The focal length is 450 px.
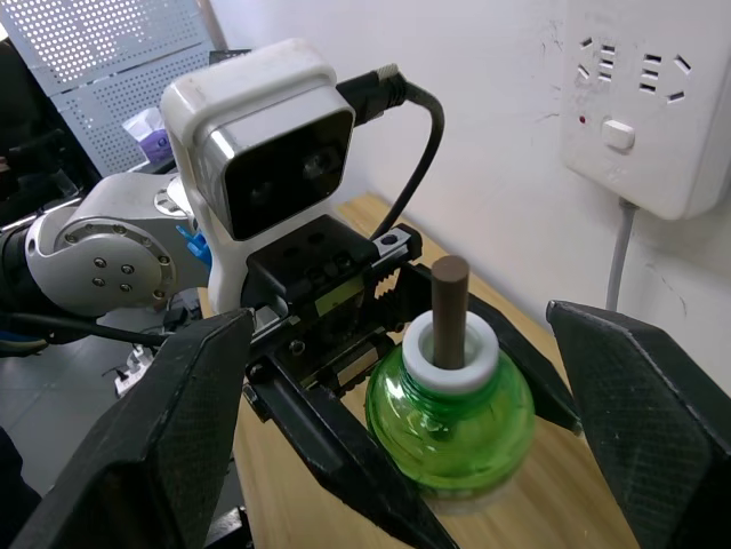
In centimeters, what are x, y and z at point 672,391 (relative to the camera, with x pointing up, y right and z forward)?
(-1.7, 4.4, 6.3)

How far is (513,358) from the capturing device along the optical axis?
0.139 meters

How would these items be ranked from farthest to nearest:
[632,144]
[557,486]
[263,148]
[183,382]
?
1. [557,486]
2. [632,144]
3. [263,148]
4. [183,382]

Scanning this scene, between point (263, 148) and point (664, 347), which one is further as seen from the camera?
point (263, 148)

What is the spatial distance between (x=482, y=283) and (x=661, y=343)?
37.3 cm

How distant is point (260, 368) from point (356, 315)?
0.143ft

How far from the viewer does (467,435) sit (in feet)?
0.376

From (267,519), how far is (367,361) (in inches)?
8.93

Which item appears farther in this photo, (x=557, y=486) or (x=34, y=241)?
(x=557, y=486)

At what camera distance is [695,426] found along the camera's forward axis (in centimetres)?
5.9

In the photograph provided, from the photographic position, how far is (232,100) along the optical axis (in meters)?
0.108

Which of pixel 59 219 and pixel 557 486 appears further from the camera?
pixel 557 486

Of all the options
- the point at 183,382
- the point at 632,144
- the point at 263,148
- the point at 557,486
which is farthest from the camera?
the point at 557,486

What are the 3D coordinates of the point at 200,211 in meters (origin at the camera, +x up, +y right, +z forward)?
(0.019, -0.050, 0.136)

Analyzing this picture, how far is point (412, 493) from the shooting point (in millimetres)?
109

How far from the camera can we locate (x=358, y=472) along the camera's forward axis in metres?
0.111

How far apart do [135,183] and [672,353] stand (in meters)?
0.241

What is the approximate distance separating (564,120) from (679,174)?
7.1cm

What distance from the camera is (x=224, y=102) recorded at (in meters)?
0.107

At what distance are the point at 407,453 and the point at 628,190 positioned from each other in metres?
0.180

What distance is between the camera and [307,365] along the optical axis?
0.161m

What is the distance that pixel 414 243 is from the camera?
16.8 cm

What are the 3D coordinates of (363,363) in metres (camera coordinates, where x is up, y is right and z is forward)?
(-0.036, 0.000, 0.179)
